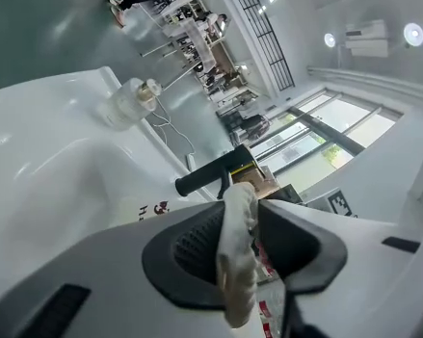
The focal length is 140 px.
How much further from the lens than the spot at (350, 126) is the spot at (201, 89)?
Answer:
by 1.63 meters
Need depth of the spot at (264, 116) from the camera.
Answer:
Around 4.28 meters.
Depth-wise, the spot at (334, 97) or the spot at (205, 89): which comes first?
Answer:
The spot at (334, 97) is closer to the camera.
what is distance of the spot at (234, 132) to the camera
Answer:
Somewhere near 5.03 meters.
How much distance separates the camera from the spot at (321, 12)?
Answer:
Close to 2.19 meters.
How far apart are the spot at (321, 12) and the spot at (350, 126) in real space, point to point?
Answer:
That's roughly 4.47 meters.
